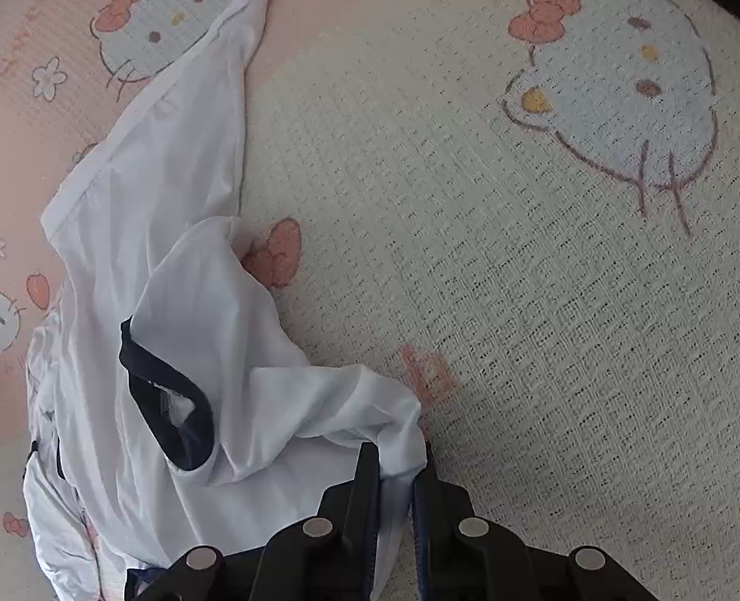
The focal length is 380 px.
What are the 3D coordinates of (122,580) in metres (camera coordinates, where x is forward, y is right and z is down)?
(0.226, -0.249, 0.252)

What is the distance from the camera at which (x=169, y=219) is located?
0.747 ft

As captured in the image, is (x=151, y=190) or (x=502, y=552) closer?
(x=502, y=552)

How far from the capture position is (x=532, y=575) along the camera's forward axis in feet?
0.171

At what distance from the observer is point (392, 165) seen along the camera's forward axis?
0.160 m

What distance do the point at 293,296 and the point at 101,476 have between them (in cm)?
20.9

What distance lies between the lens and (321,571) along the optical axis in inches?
2.45

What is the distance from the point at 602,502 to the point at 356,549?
0.086 meters

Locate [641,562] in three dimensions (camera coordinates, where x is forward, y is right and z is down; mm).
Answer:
(79, 92, 86)

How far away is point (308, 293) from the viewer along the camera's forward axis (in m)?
0.173

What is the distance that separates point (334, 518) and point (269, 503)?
0.077m

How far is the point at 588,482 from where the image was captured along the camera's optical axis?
0.320 ft

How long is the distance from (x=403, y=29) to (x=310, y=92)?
65 millimetres

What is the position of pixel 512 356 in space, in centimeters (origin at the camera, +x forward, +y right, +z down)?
(12.0, 4.8, 1.8)

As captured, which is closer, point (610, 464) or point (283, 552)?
point (283, 552)

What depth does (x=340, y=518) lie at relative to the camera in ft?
0.250

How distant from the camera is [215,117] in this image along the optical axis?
0.233 metres

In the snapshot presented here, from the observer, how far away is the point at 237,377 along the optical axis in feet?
0.491

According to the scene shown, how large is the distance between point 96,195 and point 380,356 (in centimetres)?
37.3

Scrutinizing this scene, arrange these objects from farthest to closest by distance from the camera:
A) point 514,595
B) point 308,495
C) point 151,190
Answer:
point 151,190 → point 308,495 → point 514,595

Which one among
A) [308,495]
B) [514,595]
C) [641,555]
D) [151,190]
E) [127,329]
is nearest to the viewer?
[514,595]

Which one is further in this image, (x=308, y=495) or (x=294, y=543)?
(x=308, y=495)

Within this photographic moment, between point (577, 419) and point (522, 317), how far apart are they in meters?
0.040
